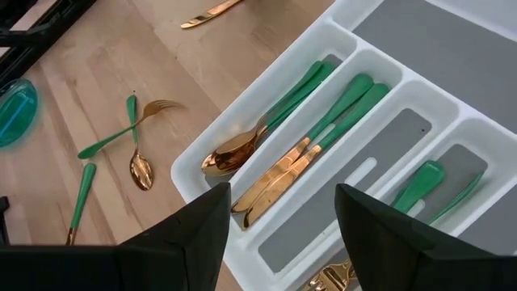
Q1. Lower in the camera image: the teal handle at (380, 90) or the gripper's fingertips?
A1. the gripper's fingertips

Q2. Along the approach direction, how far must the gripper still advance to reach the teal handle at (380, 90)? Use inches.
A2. roughly 7.8 inches

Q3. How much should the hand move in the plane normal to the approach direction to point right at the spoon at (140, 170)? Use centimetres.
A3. left 18.7 centimetres, down 11.2 centimetres

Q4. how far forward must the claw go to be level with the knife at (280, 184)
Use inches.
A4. roughly 6.8 inches

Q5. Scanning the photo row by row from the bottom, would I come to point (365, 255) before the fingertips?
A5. yes

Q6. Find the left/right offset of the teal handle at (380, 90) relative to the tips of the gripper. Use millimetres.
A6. right 123 millimetres

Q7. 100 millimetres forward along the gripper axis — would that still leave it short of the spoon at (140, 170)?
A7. yes

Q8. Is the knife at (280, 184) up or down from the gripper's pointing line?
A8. down

